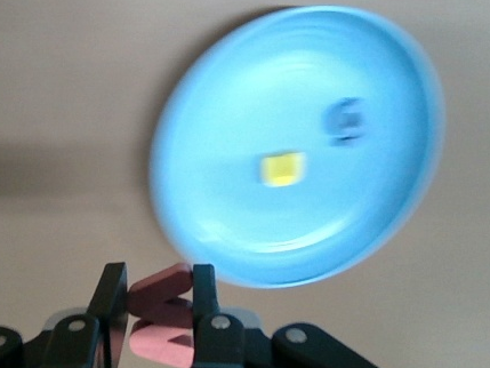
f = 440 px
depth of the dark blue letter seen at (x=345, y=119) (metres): 0.303
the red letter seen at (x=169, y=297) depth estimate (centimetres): 14.8
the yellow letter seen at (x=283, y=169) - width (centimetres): 3.1
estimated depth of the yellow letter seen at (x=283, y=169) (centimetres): 30.1
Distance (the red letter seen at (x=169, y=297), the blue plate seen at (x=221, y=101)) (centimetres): 15.1
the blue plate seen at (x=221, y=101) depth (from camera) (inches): 10.9
